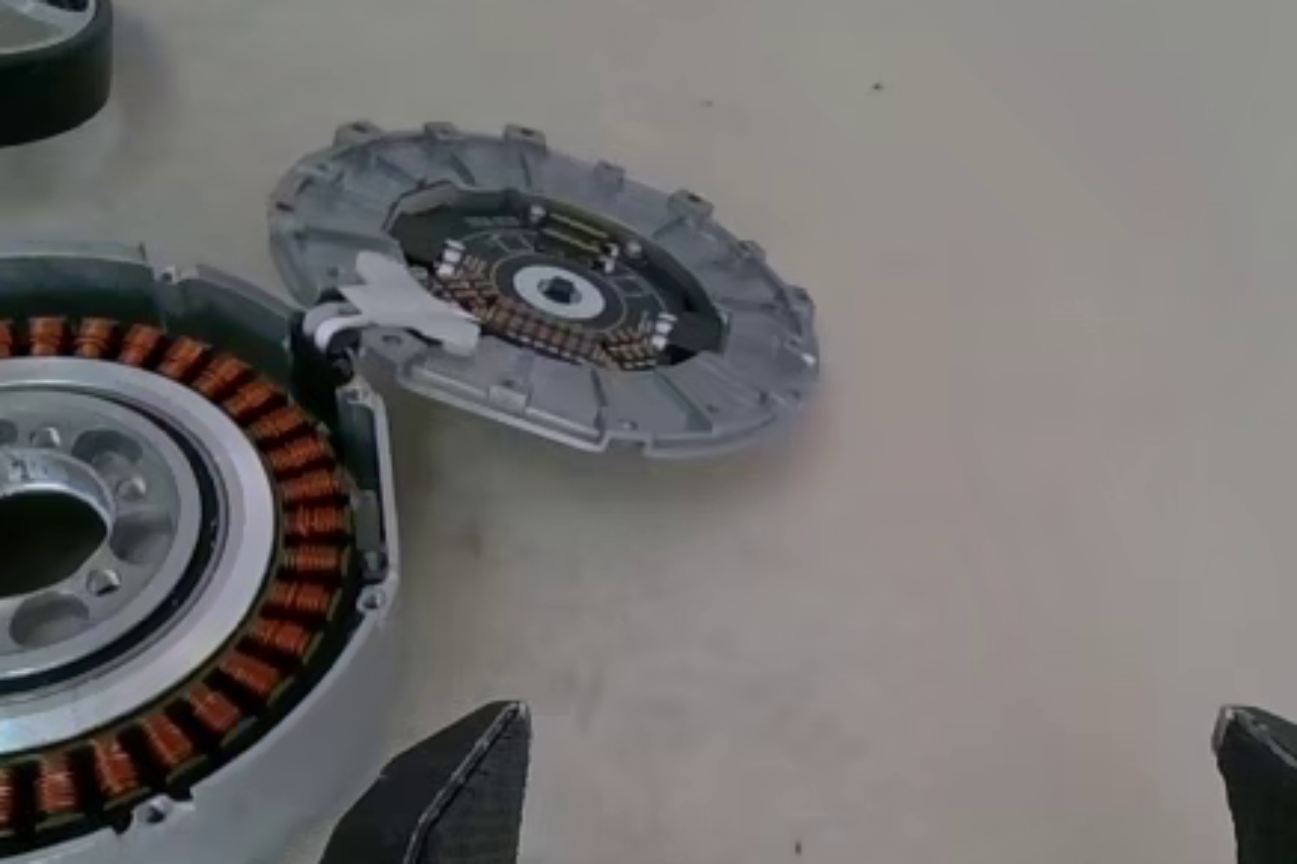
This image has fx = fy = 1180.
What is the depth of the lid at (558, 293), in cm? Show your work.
Physical span ≈ 9.0 cm
Edges: (279, 189), (810, 388)
Span in pixels = √((810 - 279)² + (388 - 189)²) = 567 px
Depth = focal length · physical span / span in pixels = 1180 · 9.0 / 567 = 18.7 cm
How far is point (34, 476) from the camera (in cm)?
14.9
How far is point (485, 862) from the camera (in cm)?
9.3
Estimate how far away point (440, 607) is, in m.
0.176
